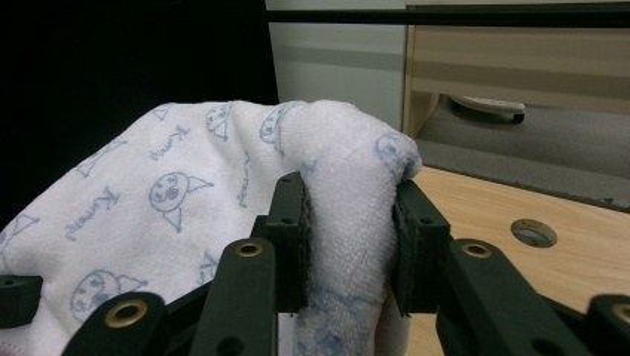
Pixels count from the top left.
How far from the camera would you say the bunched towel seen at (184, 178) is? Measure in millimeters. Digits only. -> 144
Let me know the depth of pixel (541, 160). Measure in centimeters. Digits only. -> 141
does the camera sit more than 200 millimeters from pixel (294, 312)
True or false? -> false
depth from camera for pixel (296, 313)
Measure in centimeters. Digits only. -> 9
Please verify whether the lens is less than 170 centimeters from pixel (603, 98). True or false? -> true
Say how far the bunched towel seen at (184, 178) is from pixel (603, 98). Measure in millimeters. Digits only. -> 1457
